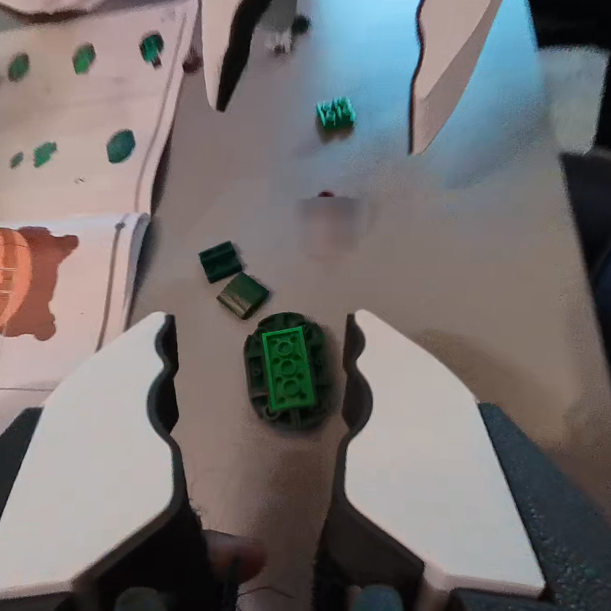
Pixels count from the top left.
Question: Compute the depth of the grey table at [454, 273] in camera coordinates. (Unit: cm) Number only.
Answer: 19.7

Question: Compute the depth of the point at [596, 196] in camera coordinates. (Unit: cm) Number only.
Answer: 35.1

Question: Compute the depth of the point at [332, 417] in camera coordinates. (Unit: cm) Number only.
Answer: 16.8

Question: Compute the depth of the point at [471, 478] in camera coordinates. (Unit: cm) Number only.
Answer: 7.7

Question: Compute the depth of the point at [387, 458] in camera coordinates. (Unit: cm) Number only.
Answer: 8.0

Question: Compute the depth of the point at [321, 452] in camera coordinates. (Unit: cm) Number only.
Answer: 16.2

